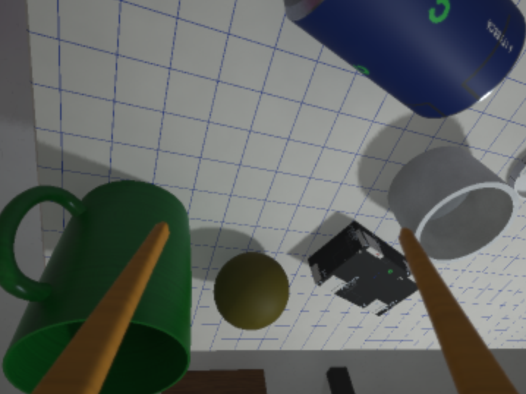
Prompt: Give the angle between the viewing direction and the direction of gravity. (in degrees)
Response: 39 deg

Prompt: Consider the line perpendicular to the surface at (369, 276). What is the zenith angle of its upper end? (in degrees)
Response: 0 deg

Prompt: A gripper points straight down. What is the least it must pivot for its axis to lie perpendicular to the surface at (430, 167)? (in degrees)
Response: 87 deg

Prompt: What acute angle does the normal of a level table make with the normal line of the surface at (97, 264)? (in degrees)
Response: 89 deg

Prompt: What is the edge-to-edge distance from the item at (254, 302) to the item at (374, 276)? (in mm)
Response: 26 millimetres

